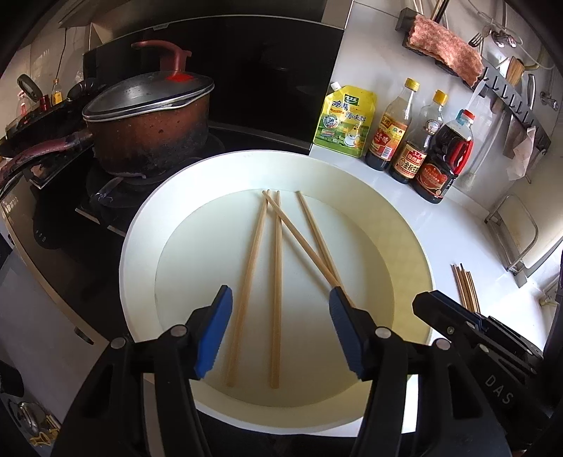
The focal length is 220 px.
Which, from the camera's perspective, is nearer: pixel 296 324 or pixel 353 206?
pixel 296 324

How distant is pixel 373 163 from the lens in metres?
0.466

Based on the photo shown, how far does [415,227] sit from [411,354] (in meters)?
0.368

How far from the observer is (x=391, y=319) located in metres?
0.199

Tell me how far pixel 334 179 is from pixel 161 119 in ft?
0.743

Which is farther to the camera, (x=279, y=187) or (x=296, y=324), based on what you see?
(x=279, y=187)

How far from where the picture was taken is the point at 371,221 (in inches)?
10.43

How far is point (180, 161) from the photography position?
24.6 centimetres

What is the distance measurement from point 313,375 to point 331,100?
1.721 feet

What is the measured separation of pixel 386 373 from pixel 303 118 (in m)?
0.479

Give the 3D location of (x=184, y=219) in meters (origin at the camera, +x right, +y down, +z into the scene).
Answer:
(-0.113, -0.019, 0.234)

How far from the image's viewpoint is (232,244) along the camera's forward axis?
226 millimetres

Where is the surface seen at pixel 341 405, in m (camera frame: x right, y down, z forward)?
(0.045, 0.127, 0.119)

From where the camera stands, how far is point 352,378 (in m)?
0.153

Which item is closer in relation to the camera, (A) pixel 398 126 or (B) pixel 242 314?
(B) pixel 242 314

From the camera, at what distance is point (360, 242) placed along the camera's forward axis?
265mm

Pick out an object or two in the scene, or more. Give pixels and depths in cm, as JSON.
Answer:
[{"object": "white basin", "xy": [141, 229], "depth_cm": 16.1}]

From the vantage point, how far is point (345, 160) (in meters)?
0.468
